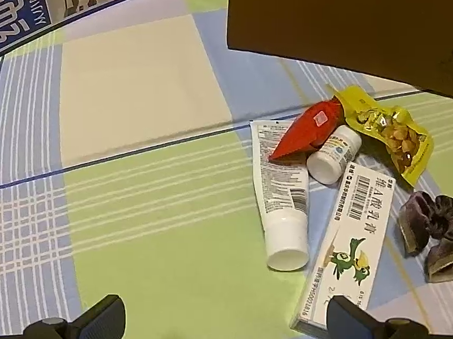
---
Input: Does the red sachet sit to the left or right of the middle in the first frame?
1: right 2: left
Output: 1
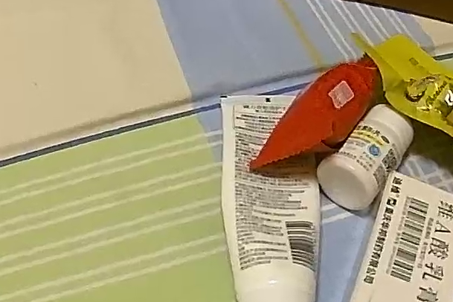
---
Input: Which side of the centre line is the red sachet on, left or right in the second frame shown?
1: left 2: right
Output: 2
